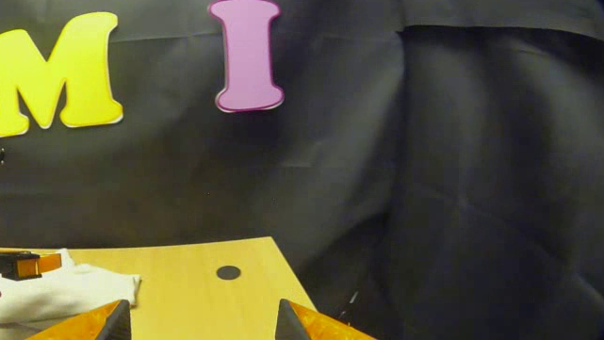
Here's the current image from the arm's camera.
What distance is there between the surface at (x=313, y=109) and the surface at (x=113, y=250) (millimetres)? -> 651 mm
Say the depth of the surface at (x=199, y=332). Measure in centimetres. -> 41.9 cm
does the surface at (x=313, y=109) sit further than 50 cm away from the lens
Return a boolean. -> true
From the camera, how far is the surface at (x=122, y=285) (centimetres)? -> 48.8 cm
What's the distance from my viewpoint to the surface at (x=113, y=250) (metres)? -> 0.625 m
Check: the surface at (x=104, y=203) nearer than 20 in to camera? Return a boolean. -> false
